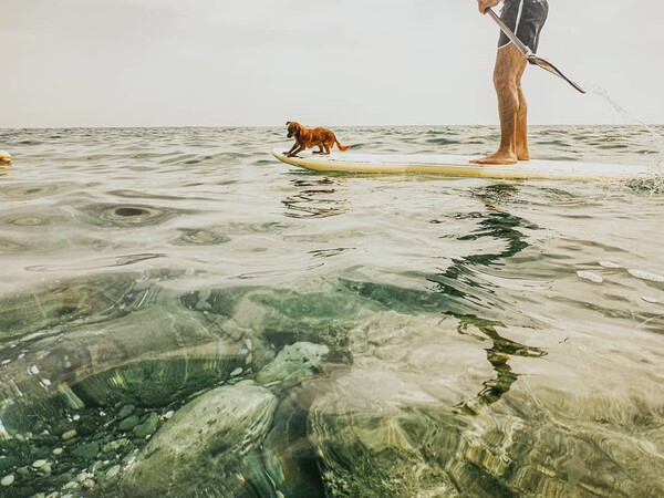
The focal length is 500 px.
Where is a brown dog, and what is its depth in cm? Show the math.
Position in the image: (311, 139)
Opposite edges: (287, 135), (349, 147)
Apparent span = √((349 − 287)² + (147 − 135)²) = 63 px
True span ≈ 42.8 cm
Depth = focal length × true span / apparent span = 500 × 42.8 / 63 = 339.7 cm
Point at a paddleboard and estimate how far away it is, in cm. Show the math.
Position in the image: (458, 165)
Opposite edges: (272, 152), (647, 172)
Apparent span = √((647 − 272)² + (172 − 152)²) = 376 px
True span ≈ 219.5 cm
Depth = focal length × true span / apparent span = 500 × 219.5 / 376 = 291.9 cm
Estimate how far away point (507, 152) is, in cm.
286.2
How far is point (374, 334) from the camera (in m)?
1.112
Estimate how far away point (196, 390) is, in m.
1.001
